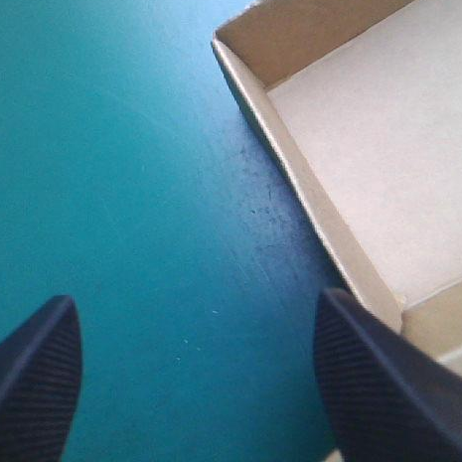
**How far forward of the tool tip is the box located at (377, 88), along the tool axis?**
222 millimeters

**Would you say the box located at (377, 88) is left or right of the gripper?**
right

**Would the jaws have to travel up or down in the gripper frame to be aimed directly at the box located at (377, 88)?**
up

